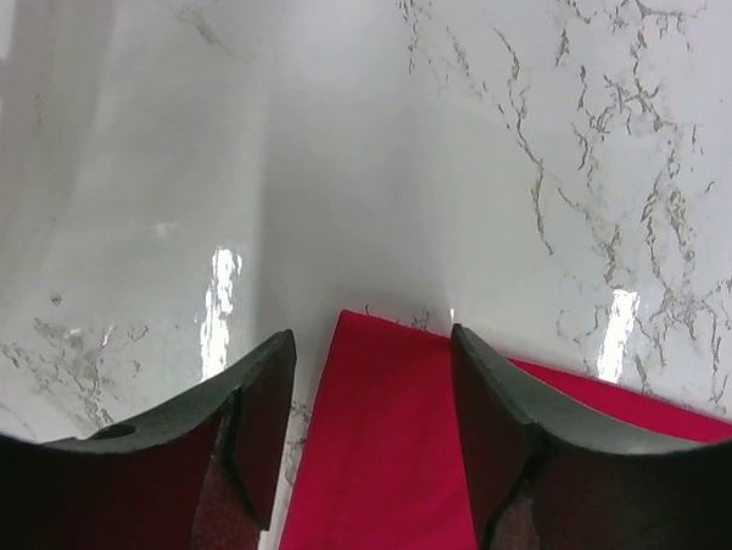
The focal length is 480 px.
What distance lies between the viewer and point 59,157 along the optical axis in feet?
0.454

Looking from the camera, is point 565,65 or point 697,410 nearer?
point 565,65

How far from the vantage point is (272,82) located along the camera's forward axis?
139mm

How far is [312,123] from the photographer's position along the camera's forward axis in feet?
0.466

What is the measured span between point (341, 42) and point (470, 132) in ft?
0.152

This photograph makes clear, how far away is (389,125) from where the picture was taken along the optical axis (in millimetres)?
144

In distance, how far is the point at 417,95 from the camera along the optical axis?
0.469 feet

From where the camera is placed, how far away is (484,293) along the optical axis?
0.509 feet

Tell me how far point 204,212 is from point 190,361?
4.7cm

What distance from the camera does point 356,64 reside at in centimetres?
14.0

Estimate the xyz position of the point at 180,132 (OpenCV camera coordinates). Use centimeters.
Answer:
(-5.4, -4.1, 14.0)

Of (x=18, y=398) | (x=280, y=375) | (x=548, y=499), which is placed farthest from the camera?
(x=18, y=398)

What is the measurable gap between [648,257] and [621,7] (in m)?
0.079

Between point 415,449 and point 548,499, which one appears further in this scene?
point 415,449

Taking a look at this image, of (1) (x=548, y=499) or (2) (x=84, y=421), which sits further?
(2) (x=84, y=421)

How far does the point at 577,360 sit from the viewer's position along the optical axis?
0.531ft

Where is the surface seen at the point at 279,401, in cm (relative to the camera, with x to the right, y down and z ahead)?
(-2.3, 3.3, 12.4)

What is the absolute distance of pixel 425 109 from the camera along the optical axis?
5.66 inches

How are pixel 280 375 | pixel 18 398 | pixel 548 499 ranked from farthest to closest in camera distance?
pixel 18 398 → pixel 280 375 → pixel 548 499

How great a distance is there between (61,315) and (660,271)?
0.637 ft

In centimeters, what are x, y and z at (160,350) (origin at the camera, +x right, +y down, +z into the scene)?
(-6.5, 2.4, 15.0)

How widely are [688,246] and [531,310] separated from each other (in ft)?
0.191

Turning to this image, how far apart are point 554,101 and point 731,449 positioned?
0.132 metres
